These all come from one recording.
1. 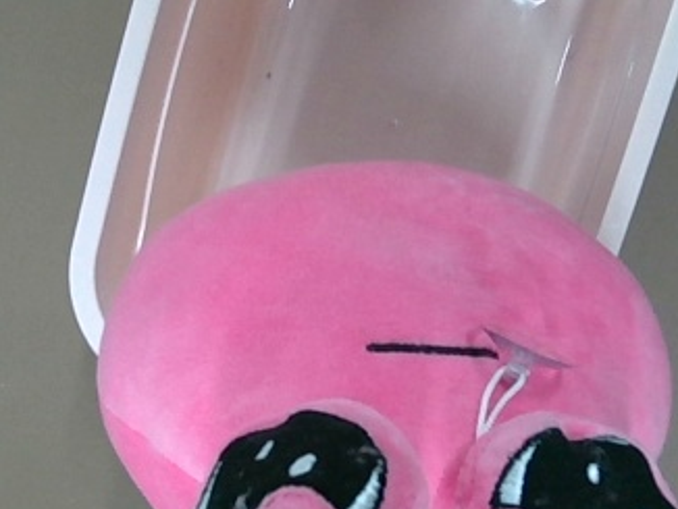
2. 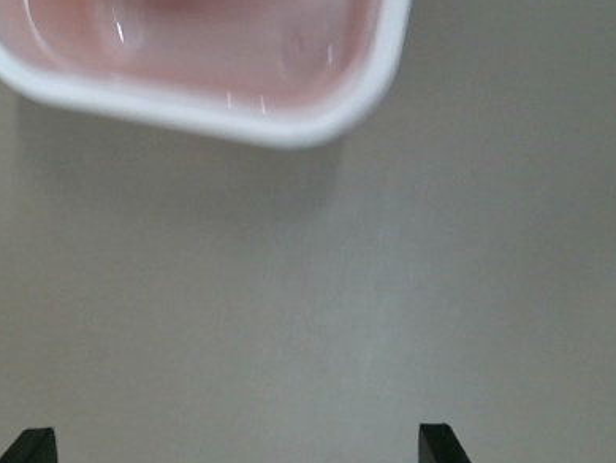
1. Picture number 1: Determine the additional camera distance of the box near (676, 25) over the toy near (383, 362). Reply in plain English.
The box near (676, 25) is 15.8 cm farther back.
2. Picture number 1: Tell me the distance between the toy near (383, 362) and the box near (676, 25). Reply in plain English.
Roughly 24.4 cm.
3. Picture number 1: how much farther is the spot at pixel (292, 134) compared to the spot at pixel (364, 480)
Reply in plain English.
That's about 34.1 cm.
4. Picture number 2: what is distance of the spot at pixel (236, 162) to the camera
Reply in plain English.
Roughly 46.3 cm from the viewpoint.
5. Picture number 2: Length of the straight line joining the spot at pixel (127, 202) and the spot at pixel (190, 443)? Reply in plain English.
It's about 20.9 cm.
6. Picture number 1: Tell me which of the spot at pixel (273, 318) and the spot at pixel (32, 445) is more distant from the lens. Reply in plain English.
It would be the spot at pixel (32, 445).
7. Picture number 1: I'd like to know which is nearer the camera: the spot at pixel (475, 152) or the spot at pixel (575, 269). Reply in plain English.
The spot at pixel (575, 269) is closest.
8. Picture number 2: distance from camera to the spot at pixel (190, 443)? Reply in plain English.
Roughly 51.4 cm.
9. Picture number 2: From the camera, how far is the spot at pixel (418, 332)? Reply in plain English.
Approximately 48.6 cm.
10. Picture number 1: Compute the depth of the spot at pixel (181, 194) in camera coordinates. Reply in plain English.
That's 46.6 cm.
